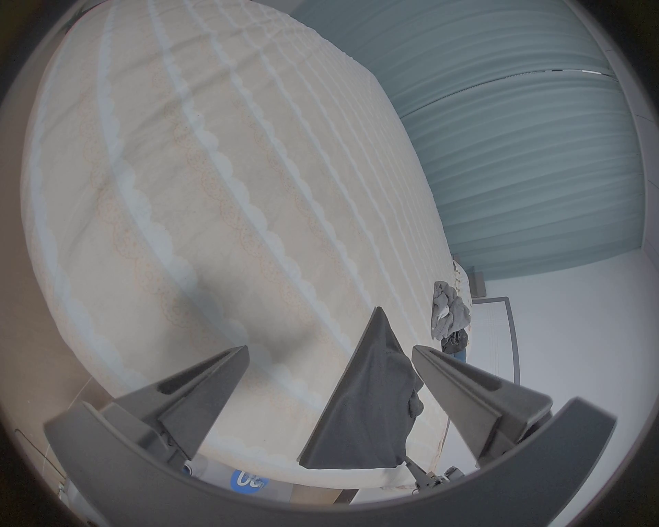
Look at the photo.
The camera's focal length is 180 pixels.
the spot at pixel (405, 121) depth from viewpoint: 1.072m
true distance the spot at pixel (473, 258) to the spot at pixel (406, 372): 1.757m
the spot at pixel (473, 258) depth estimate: 1.469m
